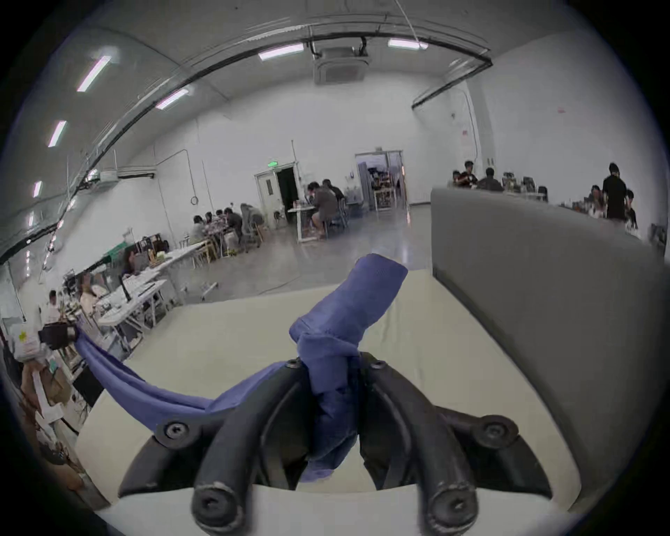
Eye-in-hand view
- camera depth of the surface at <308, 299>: 1.15 m
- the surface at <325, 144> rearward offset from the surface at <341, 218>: 1.32 m
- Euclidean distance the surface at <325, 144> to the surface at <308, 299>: 6.37 m
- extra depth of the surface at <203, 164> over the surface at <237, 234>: 1.31 m
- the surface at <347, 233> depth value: 4.58 m
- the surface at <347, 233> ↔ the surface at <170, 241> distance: 7.65 m
